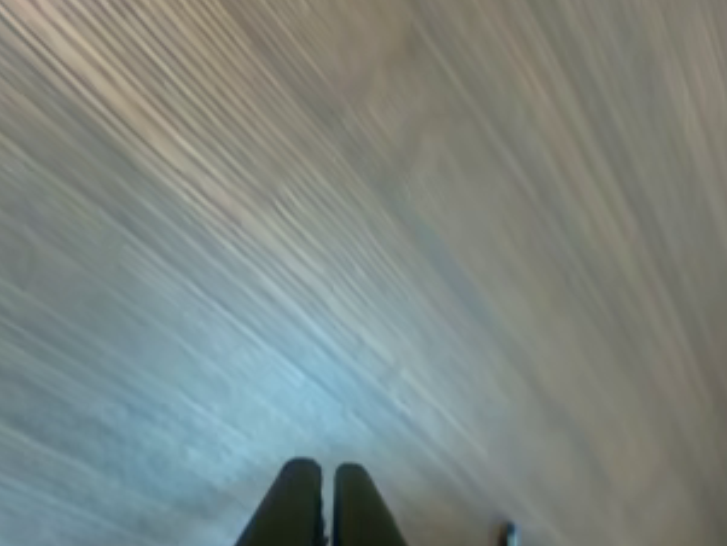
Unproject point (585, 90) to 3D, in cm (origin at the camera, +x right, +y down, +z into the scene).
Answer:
(9.7, -8.0, 34.3)

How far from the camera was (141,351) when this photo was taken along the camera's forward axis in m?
0.24

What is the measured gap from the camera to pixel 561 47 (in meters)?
0.32

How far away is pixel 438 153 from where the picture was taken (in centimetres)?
29.8

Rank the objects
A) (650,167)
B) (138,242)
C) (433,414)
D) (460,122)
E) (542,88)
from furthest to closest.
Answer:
1. (650,167)
2. (433,414)
3. (542,88)
4. (460,122)
5. (138,242)

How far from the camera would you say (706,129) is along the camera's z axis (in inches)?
16.50

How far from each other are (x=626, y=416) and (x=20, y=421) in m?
0.35

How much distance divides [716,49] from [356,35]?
0.768ft

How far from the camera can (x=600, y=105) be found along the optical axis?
0.35 meters

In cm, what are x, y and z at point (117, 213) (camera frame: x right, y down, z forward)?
(-7.2, -1.7, 22.5)

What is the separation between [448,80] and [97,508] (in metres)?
0.19

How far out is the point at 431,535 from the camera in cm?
37.8

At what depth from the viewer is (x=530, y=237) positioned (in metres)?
0.35

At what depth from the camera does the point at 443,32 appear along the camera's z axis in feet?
0.92

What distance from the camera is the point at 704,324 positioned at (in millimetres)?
490

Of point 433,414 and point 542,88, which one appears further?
point 433,414

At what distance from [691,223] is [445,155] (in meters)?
0.20

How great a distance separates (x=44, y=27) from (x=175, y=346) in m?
0.11

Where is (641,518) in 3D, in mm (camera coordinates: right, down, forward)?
(179, 157, 523)

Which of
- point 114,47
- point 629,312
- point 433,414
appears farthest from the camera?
point 629,312

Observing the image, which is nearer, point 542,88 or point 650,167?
point 542,88

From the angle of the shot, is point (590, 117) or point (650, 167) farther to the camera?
point (650, 167)

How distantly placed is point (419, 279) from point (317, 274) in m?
0.05
